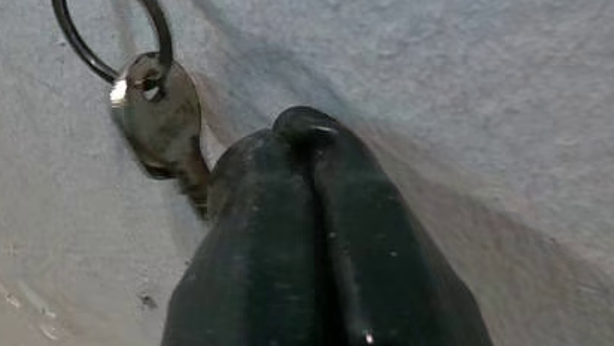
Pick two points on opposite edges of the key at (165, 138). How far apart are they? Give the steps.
True size ≈ 1.5 cm
Edges: (135, 156), (200, 119)
Size in pixels = √((200 - 135)² + (156 - 119)²) = 75 px
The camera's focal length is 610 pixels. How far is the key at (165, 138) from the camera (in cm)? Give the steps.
Distance from the camera = focal length × true size / size in pixels = 610 × 1.5 / 75 = 12.2 cm
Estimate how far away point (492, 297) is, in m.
0.112
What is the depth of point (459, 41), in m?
0.086
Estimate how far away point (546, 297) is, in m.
0.105
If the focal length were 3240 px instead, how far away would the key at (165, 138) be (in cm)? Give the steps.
Distance from the camera = focal length × true size / size in pixels = 3240 × 1.5 / 75 = 64.8 cm
